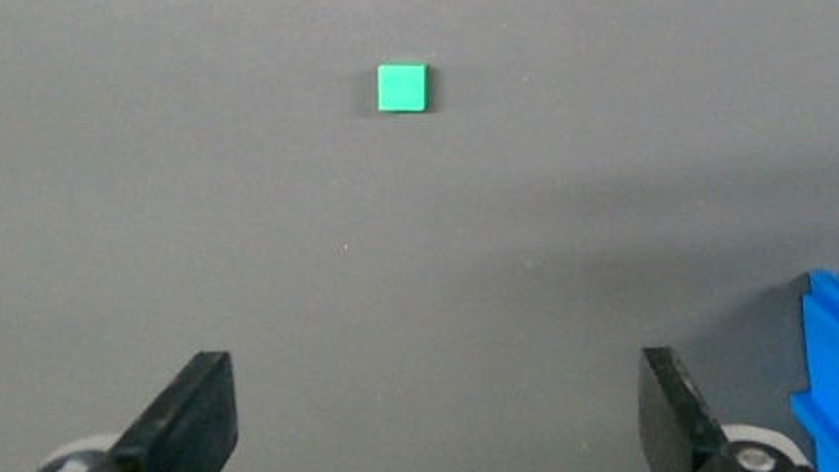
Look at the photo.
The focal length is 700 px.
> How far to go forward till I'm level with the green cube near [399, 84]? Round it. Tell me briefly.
About 40 cm.
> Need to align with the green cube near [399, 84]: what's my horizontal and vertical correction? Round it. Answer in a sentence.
Shift 6 cm to the left and 7 cm up.
